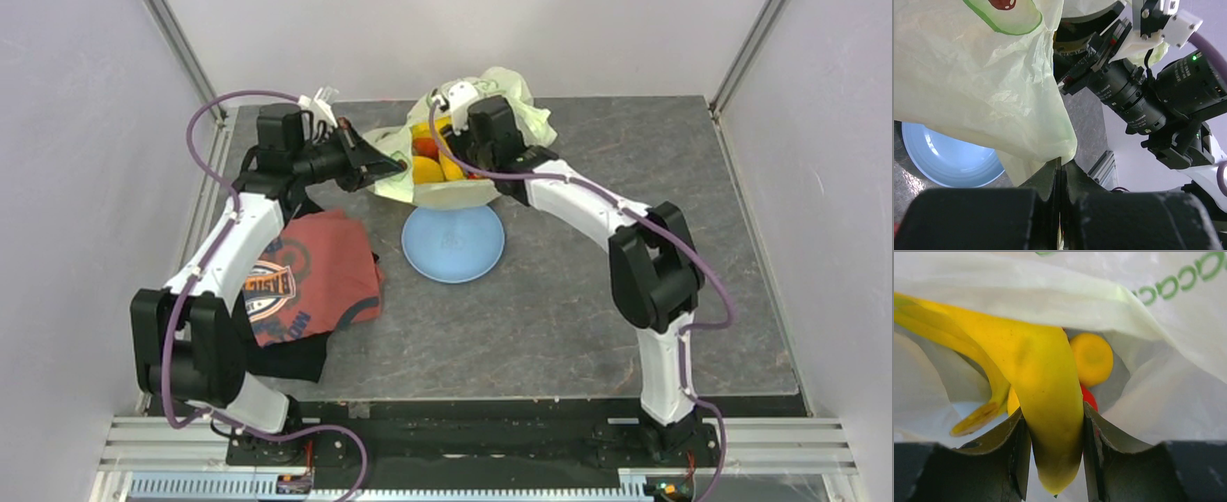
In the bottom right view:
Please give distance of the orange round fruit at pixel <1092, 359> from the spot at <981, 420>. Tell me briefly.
Just about 148 mm.
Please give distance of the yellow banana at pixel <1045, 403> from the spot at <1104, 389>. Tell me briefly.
Just about 237 mm.
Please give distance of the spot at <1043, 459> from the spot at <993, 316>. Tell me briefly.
Just about 82 mm.
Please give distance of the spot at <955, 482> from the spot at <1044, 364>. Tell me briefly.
Just about 52 mm.
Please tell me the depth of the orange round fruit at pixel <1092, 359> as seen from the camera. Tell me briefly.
It's 259 mm away.
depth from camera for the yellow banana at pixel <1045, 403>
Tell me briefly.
Close to 91 mm.
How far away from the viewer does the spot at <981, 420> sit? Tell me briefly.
Close to 191 mm.
